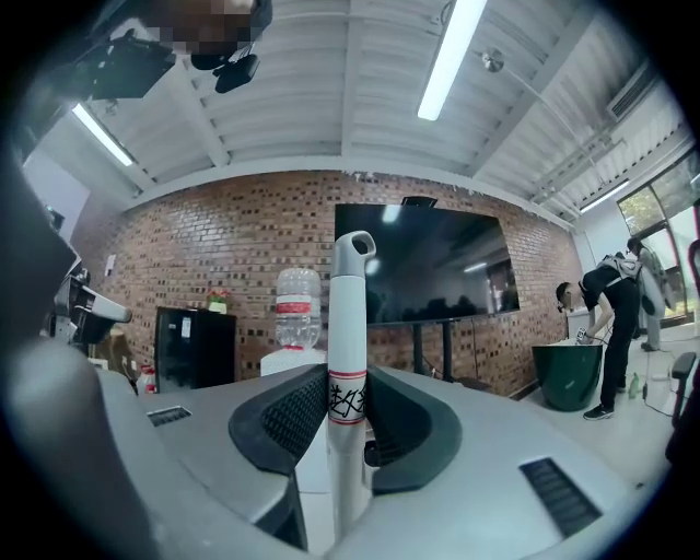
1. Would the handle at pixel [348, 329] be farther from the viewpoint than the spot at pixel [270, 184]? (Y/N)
N.
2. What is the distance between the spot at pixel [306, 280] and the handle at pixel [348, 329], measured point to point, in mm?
827 mm.
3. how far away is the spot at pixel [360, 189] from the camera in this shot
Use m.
1.507 m.
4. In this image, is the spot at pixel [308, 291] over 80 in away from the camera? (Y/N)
N.
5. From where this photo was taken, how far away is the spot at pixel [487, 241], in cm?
96.4 cm.
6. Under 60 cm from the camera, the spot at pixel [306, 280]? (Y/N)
N.
